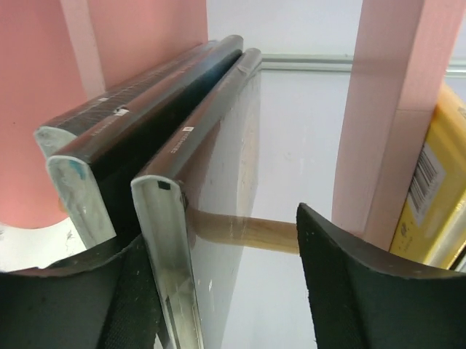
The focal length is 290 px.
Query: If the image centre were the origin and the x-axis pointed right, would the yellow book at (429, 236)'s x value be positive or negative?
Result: positive
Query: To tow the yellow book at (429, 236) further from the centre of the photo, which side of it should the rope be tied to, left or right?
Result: right
